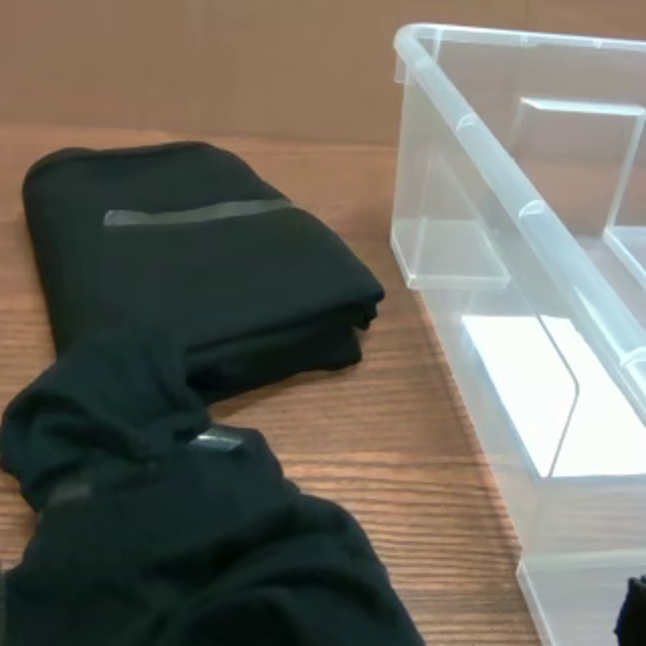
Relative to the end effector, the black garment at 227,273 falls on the left.
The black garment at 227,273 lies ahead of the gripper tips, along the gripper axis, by 24.9 cm.
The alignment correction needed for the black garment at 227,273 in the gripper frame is 4.6 cm to the left and 3.2 cm down.
